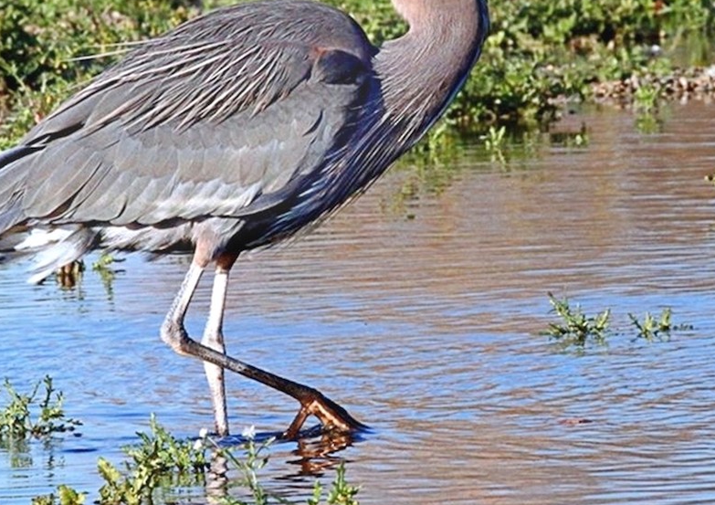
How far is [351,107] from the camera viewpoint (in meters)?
15.9

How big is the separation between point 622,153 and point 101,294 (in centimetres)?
500

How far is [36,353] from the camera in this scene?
17.5m

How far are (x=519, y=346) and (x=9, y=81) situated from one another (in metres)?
11.4

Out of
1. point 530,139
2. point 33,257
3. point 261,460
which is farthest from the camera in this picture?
point 530,139

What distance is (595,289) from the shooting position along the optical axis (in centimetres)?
1863

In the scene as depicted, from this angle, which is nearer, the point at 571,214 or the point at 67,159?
the point at 67,159

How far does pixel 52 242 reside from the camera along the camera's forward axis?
16.5m

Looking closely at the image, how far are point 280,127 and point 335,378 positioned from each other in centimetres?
105

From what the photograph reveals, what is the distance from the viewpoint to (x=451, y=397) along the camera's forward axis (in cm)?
1572

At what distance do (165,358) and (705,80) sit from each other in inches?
412

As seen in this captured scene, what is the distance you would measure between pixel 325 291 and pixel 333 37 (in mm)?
3072

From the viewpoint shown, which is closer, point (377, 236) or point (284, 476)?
point (284, 476)

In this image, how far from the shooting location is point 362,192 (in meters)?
16.7

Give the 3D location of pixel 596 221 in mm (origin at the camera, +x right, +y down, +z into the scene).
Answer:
(1036, -134, 21095)

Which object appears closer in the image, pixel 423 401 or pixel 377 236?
pixel 423 401

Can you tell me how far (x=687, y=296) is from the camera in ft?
60.1

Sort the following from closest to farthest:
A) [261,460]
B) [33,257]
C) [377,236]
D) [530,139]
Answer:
[261,460] < [33,257] < [377,236] < [530,139]

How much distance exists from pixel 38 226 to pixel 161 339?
22.8 inches

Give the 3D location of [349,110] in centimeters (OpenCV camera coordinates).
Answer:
(-3, -47, 1589)

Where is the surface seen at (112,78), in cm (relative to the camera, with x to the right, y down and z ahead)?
(-83, -59, 1645)

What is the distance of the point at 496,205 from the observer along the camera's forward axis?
22031 mm

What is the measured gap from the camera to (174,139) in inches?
639
